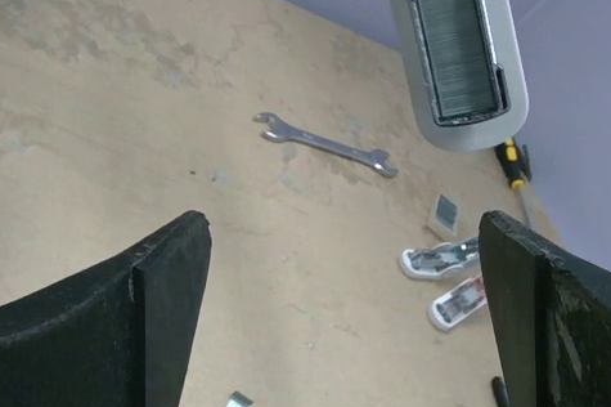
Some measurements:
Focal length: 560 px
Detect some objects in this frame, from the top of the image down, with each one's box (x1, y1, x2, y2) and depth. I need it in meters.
metal wrench: [253, 112, 397, 178], 0.530 m
yellow black screwdriver: [495, 138, 531, 228], 0.798 m

